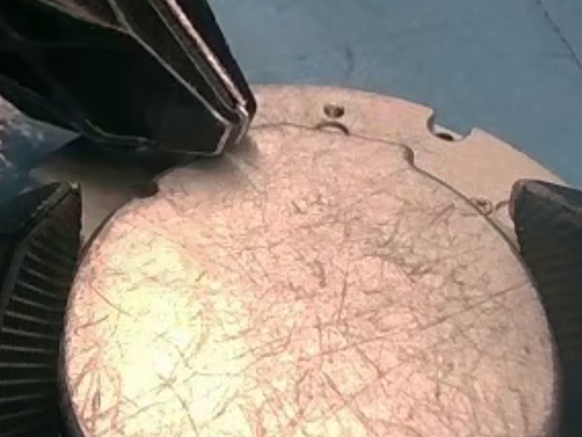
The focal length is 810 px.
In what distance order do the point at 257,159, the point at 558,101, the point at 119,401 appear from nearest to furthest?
1. the point at 119,401
2. the point at 257,159
3. the point at 558,101

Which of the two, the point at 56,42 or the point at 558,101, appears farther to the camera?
the point at 558,101

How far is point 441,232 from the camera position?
102 millimetres

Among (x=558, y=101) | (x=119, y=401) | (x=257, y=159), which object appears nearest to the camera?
(x=119, y=401)

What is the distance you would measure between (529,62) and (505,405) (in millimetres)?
127

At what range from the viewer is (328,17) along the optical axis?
194 millimetres

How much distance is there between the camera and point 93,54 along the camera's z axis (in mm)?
100

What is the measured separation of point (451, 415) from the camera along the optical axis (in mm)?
87

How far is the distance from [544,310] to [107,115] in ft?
0.194

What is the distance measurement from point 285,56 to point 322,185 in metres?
0.085

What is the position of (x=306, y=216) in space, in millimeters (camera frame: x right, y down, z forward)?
(2, 0, 102)

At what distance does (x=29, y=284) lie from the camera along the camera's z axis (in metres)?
0.081

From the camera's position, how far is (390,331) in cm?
9.3

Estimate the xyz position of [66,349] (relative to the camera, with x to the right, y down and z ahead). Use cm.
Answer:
(-2.4, 1.4, 8.7)

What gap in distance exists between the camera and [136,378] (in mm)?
86

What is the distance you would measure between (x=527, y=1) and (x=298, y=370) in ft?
0.507

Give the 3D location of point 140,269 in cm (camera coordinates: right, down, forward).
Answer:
(-1.8, 0.6, 9.5)

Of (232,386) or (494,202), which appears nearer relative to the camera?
(232,386)

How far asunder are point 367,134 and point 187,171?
0.096ft

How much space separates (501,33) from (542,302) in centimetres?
11.7

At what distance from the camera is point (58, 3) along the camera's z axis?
0.314 ft

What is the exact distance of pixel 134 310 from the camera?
9.1 cm
